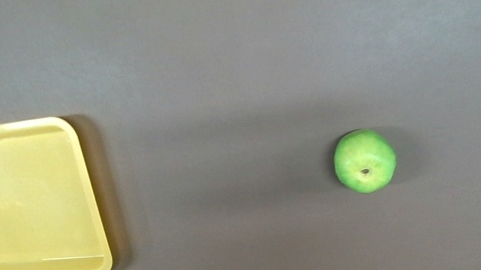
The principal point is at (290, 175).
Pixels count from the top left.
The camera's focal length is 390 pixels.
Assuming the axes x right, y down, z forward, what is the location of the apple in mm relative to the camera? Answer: (89, -23, 466)
